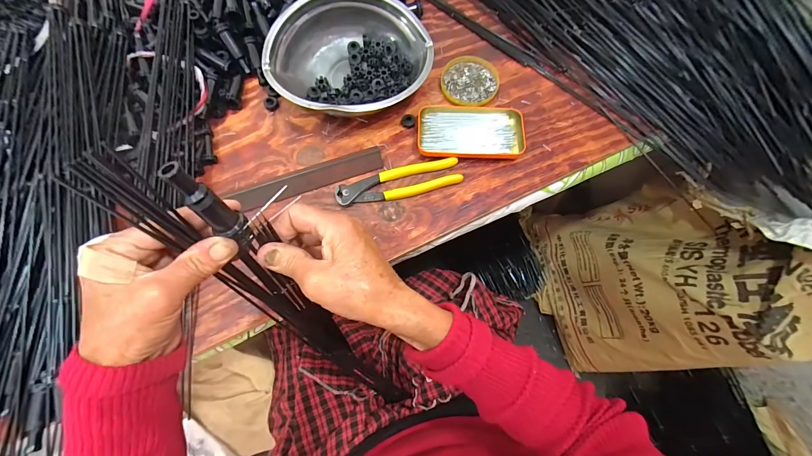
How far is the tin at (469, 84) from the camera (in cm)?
50.4
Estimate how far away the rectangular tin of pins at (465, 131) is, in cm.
47.0
